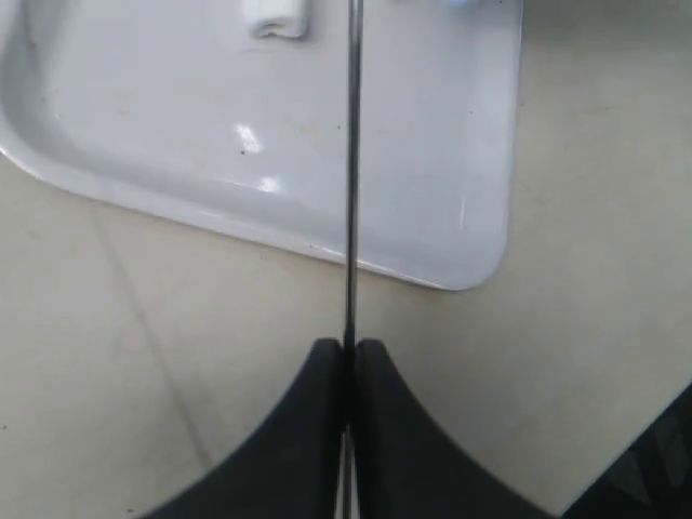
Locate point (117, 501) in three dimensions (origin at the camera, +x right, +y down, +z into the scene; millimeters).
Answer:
(-63, 74, 150)

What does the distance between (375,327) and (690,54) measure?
307 mm

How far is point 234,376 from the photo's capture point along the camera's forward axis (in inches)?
6.75

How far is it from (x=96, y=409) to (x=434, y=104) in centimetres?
17.4

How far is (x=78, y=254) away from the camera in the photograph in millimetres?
158

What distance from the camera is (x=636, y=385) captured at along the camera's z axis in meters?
0.262

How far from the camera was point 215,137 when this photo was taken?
0.184 metres

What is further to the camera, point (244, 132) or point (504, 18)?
point (504, 18)

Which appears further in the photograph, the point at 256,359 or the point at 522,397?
the point at 522,397

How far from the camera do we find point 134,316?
0.530 feet

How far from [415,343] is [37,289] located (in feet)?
0.425

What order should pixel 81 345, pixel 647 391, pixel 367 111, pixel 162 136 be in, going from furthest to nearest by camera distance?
pixel 647 391 → pixel 367 111 → pixel 162 136 → pixel 81 345

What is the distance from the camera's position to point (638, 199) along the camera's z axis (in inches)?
11.54

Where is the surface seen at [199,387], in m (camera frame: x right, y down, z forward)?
(-0.045, 0.047, 0.166)

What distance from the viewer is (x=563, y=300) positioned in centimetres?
25.0

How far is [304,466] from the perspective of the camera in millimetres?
69

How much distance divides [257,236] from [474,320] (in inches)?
3.96
